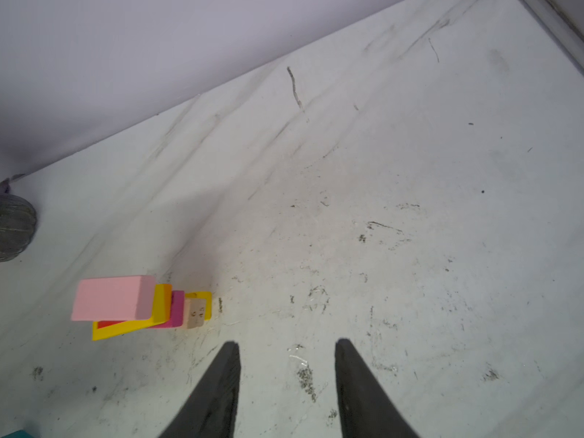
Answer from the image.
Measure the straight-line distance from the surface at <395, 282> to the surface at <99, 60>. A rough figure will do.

445 millimetres

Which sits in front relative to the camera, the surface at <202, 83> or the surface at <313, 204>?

the surface at <313, 204>

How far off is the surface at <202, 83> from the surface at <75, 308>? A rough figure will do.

324 millimetres

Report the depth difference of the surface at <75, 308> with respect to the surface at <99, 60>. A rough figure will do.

-131 millimetres

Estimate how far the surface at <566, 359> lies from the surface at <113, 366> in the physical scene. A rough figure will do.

444 millimetres

